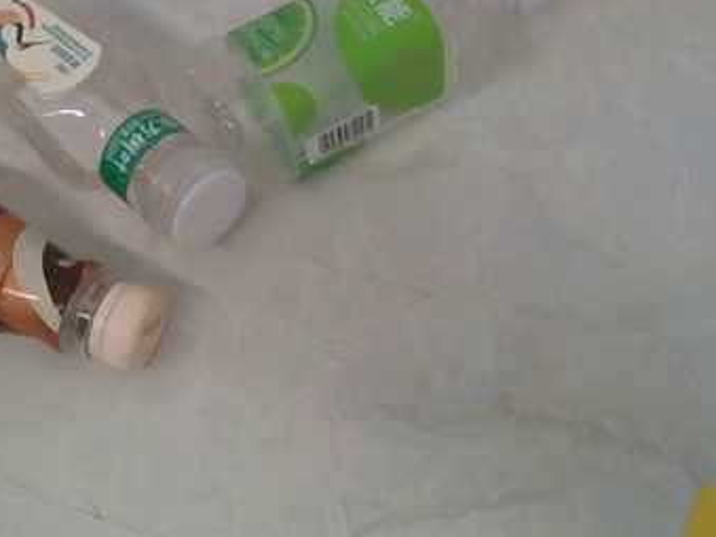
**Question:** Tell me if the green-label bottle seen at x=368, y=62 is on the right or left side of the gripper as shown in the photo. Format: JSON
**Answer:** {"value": "right"}

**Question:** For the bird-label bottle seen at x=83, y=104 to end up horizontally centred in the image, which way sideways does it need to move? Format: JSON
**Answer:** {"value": "right"}

